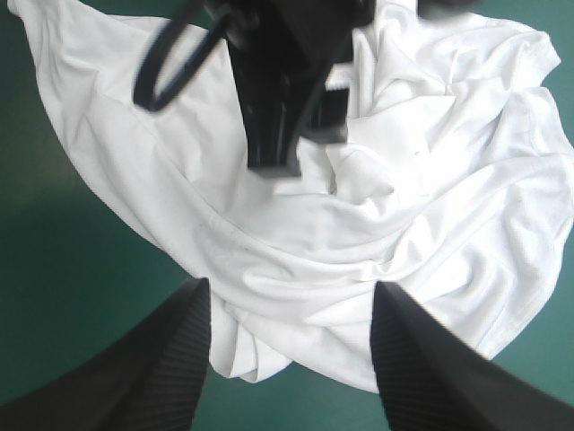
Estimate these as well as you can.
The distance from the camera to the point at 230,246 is 36.4 centimetres.
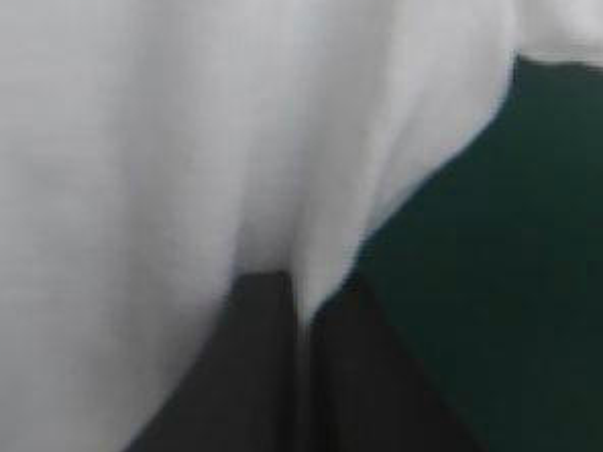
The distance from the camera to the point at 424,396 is 9.3 centimetres.
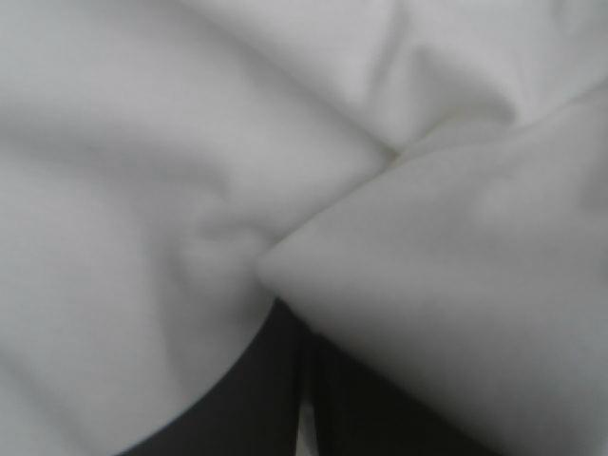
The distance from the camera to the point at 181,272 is 13.5 centimetres.
